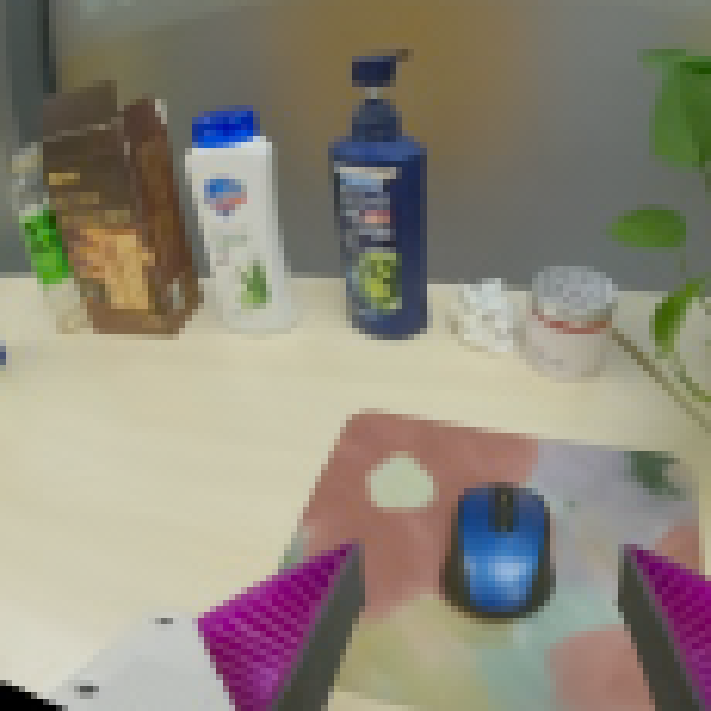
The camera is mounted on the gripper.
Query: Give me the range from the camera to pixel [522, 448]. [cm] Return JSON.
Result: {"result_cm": 36.4}
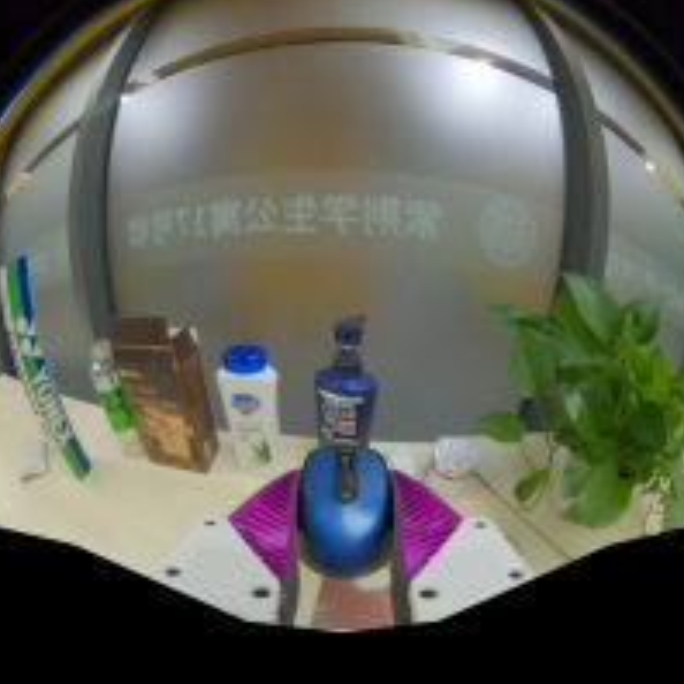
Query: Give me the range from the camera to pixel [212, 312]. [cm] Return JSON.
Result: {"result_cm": 53.3}
